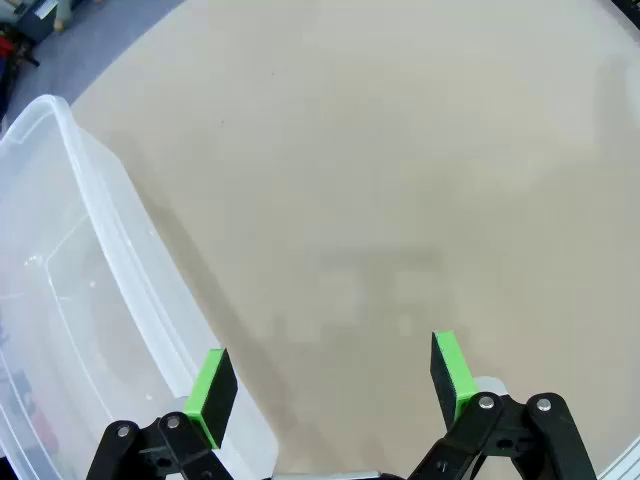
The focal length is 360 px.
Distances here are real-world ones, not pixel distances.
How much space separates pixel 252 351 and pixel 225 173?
0.137m

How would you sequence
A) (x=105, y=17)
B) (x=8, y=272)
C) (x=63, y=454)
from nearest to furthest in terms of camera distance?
(x=63, y=454) < (x=8, y=272) < (x=105, y=17)

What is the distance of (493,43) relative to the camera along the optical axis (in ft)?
0.818

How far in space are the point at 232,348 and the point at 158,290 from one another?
0.079 meters

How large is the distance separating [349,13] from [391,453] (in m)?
0.358

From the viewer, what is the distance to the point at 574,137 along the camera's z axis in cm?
23.1

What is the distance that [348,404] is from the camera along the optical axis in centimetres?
23.8

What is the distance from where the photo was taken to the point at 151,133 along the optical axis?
0.954ft

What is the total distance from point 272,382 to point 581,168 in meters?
0.289

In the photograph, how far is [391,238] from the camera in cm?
24.7

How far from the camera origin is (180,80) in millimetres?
292

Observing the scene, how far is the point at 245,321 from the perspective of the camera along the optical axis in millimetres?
257

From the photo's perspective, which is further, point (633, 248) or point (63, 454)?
point (63, 454)

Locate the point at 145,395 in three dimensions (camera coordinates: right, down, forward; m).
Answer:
(-0.148, 0.126, 0.263)

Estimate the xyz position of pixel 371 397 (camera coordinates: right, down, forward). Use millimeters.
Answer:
(35, 106, 236)

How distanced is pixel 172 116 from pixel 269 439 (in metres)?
0.276

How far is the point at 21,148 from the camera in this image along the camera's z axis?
0.212 m

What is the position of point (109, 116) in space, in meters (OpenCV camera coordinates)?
(-0.211, -0.129, 0.303)

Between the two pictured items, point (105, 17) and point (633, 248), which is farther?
point (105, 17)

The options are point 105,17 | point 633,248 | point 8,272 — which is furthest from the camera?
point 105,17

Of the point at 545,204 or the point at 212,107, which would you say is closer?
the point at 545,204

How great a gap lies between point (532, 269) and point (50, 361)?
0.444m

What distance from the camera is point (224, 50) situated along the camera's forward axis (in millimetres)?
288
